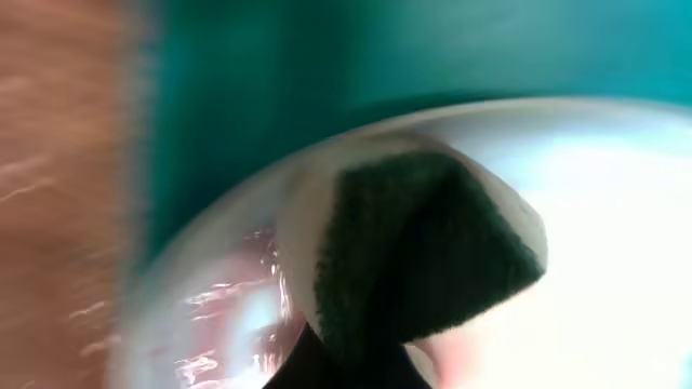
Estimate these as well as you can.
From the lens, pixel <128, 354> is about 11.2 cm away.
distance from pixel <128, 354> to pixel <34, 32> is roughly 9.4 cm
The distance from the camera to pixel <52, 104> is 8.2 cm.
